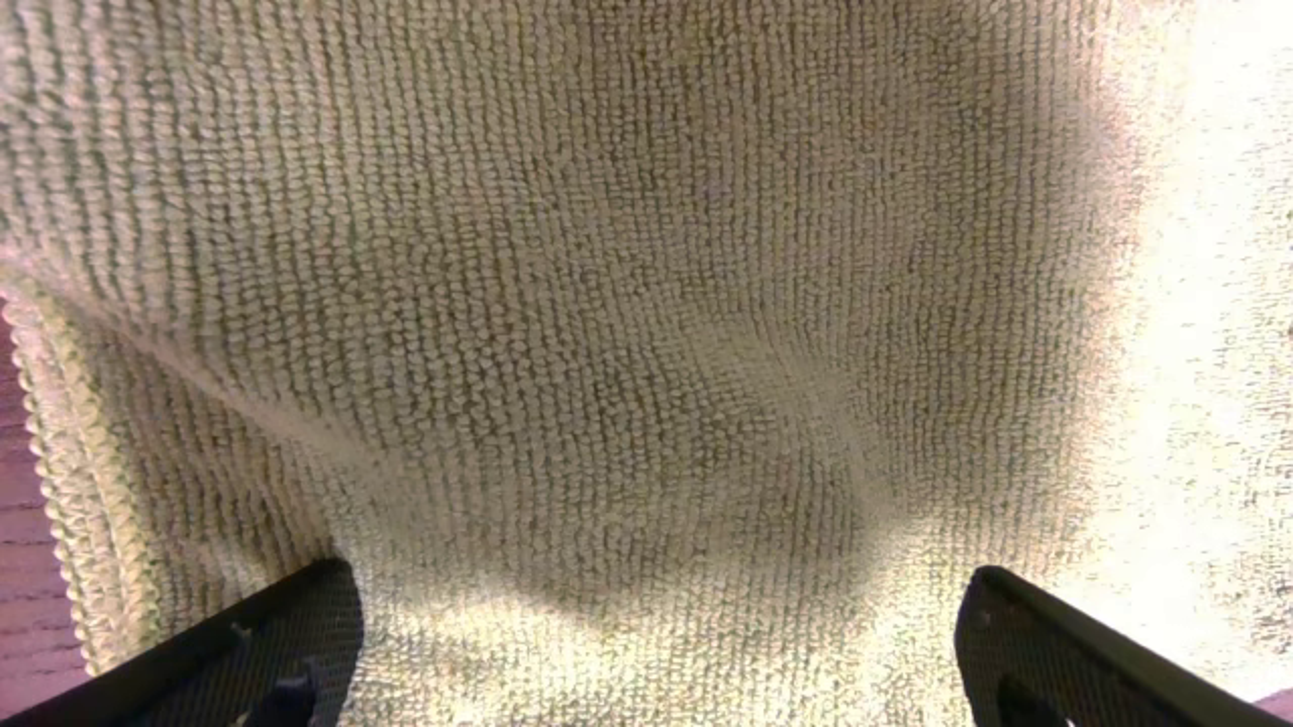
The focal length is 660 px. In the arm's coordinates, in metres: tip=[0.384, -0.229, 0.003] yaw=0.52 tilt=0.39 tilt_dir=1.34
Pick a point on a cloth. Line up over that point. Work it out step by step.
Cloth: pixel (675, 320)
Spot straight below the gripper: (637, 584)
Offset right in the image ≈ 0.004 m
Offset up in the image ≈ 0.041 m
Image right, in the arm's axes = (cos(yaw), sin(yaw)) = (cos(0.52), sin(0.52)) = (0.868, 0.497)
Image up, in the arm's axes = (-sin(yaw), cos(yaw)) = (-0.497, 0.868)
Move = offset right · image right + offset up · image up = 0.004 · (0.868, 0.497) + 0.041 · (-0.497, 0.868) = (-0.017, 0.038) m
Target = tip + move = (0.384, -0.229) + (-0.017, 0.038) = (0.367, -0.191) m
Distance to move = √((-0.017)² + 0.038²) = 0.042 m
Lined up before the move (within 0.02 m)? 0.042 ≥ 0.02, so no
